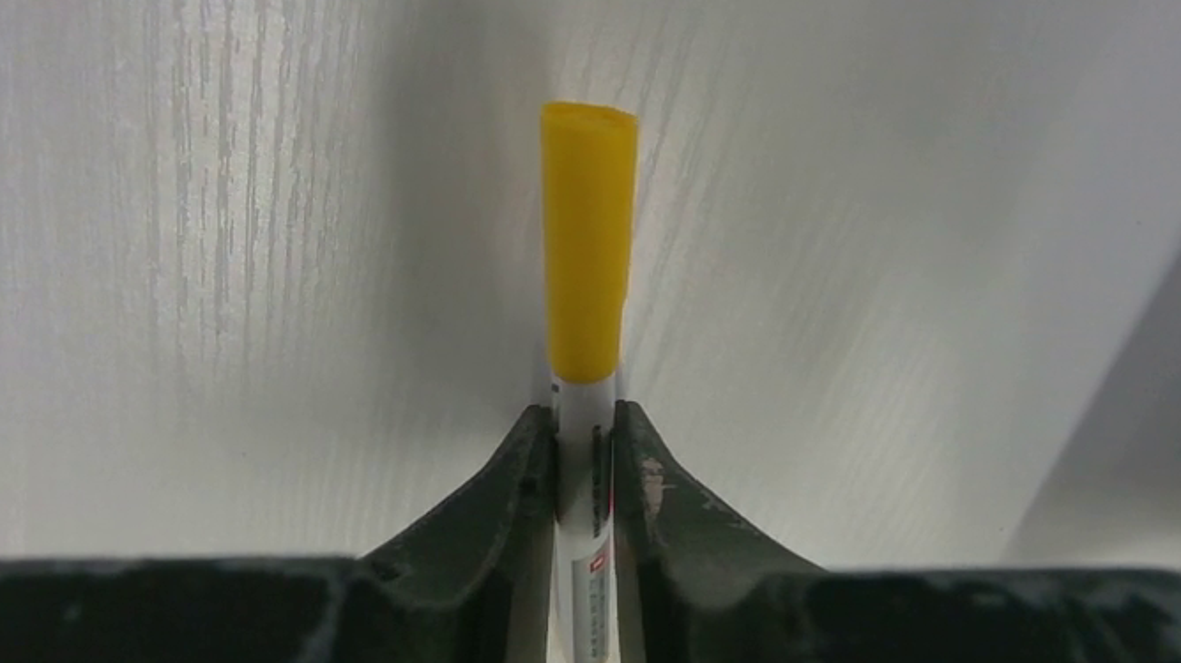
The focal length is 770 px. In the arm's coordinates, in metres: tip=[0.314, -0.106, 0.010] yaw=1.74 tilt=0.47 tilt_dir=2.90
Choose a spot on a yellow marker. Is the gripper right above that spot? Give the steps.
Yellow marker: pixel (587, 129)
Going straight down, the gripper lands at: (582, 418)
Offset right in the picture ~ -0.003 m
Offset up in the picture ~ 0.060 m
Picture right, in the arm's axes = (cos(yaw), sin(yaw)) = (cos(1.74), sin(1.74)) = (-0.168, 0.986)
Picture up, in the arm's axes = (-sin(yaw), cos(yaw)) = (-0.986, -0.168)
Move = offset right * picture right + offset up * picture up = -0.003 * (-0.168, 0.986) + 0.060 * (-0.986, -0.168) = (-0.059, -0.013) m
New position = tip + move = (0.314, -0.106) + (-0.059, -0.013) = (0.255, -0.119) m
Distance to move = sqrt((-0.059)**2 + (-0.013)**2) = 0.060 m
Lined up (within 0.02 m)? 0.060 >= 0.02, so no
